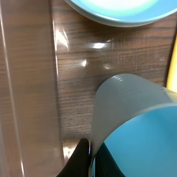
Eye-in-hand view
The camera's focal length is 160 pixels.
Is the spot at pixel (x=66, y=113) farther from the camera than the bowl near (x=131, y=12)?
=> Yes.
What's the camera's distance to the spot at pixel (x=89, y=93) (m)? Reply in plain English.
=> The camera is separated from the spot at pixel (x=89, y=93) by 0.174m.
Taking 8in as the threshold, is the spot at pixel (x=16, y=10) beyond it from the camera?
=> No.
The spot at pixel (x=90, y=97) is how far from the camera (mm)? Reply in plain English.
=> The camera sees the spot at pixel (x=90, y=97) at a depth of 175mm.
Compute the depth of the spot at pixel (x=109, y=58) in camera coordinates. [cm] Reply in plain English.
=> Seen from the camera, the spot at pixel (x=109, y=58) lies at a depth of 16.6cm.
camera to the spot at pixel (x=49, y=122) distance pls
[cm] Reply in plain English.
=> The spot at pixel (x=49, y=122) appears at a camera distance of 18.2cm.
